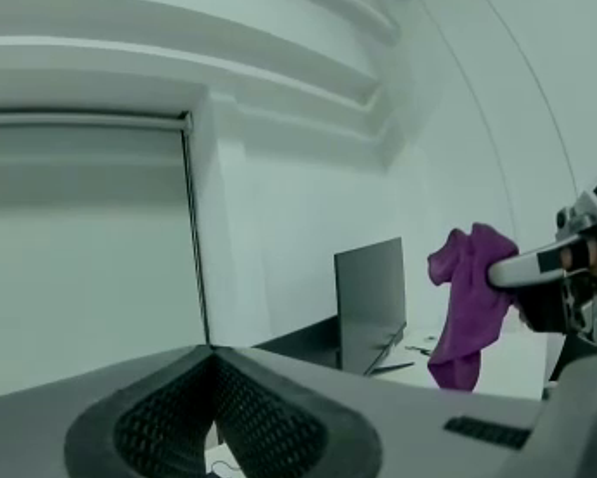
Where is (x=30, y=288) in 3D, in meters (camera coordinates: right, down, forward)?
(-0.714, 0.158, 0.466)

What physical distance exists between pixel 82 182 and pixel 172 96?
1.353 ft

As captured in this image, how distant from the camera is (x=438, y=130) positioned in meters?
1.247

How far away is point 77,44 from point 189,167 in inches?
21.66

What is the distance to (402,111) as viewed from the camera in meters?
1.332

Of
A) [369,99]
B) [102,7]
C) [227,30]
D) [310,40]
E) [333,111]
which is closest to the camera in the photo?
[102,7]

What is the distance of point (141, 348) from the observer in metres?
0.668

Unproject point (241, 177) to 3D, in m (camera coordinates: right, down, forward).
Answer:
(-0.164, -0.183, 0.749)

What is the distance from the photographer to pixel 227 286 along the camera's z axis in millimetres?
728

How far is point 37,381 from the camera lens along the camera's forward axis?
0.441 meters

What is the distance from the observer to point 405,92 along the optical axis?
130.5 centimetres

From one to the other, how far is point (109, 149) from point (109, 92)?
0.616 feet

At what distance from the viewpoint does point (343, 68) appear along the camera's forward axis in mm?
1127

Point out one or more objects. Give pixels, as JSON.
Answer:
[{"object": "cloth", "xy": [464, 298]}]

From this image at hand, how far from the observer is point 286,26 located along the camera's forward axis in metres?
0.886

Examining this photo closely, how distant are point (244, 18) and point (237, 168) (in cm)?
57.5

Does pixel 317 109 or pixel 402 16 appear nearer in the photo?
pixel 317 109
